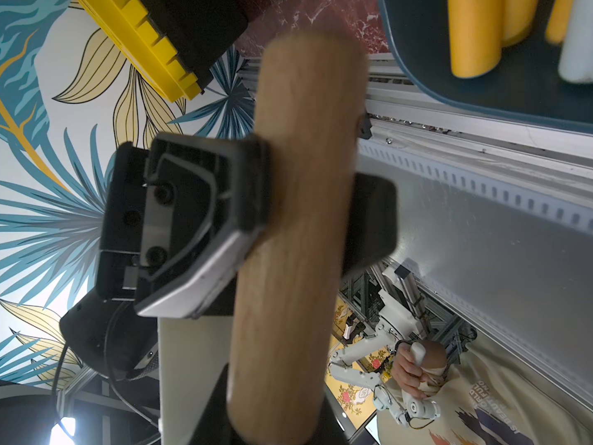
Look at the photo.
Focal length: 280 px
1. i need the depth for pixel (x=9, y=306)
57.9 centimeters
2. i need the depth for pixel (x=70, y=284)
63.9 centimeters
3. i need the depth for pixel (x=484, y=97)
18.7 centimeters
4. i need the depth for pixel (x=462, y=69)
18.9 centimeters
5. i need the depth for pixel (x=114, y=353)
16.1 centimeters
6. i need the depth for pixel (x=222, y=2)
41.7 centimeters
